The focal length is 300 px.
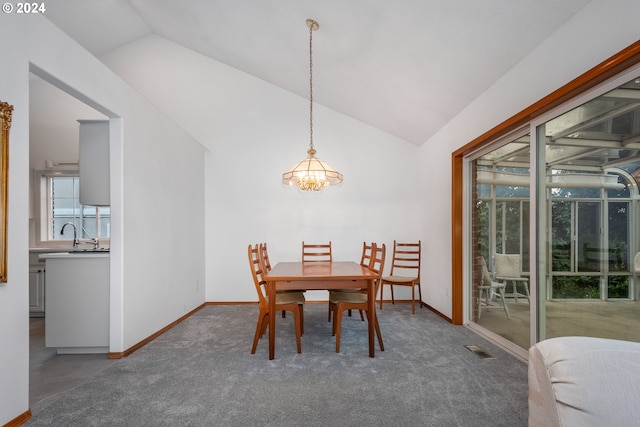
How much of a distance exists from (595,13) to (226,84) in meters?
4.54

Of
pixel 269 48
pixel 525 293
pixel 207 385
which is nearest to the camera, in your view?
pixel 207 385

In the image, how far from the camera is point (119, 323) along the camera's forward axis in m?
2.75

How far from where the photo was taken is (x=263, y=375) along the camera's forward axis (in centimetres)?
237

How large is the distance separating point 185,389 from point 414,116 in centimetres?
386

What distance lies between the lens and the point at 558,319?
7.72 ft

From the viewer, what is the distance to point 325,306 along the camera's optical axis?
4586 millimetres

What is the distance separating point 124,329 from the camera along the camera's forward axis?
9.11 feet

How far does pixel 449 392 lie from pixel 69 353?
3.34 metres

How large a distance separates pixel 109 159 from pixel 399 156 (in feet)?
12.9

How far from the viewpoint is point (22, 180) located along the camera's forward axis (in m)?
1.86

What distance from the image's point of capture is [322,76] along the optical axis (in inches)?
161

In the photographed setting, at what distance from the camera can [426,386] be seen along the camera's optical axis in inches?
86.0

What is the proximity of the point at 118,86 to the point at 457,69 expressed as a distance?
3135mm

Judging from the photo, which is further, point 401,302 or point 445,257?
point 401,302

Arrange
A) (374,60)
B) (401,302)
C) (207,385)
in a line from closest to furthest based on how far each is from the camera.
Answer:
(207,385), (374,60), (401,302)

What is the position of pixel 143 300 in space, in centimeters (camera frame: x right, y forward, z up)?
(-181, 311, -89)

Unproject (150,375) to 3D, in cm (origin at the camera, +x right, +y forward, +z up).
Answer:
(-134, 239, -128)

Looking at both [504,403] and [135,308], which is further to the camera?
[135,308]

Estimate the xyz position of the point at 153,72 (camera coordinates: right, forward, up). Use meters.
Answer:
(-2.70, 4.93, 2.29)

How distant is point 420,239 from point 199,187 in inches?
139

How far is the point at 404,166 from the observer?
496cm

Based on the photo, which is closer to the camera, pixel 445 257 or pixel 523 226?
pixel 523 226
